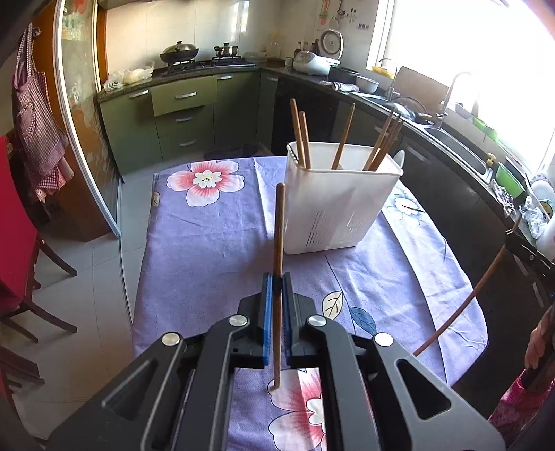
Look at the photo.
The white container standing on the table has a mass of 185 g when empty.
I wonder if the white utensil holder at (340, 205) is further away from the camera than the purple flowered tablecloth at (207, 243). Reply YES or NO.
NO

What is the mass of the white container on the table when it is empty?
The white container has a mass of 185 g when empty.

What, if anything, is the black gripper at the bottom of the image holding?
The gripper is holding a thin brown wooden stick upright.

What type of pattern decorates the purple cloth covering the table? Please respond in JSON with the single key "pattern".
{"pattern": "floral"}

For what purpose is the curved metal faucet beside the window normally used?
Dispensing water into the sink

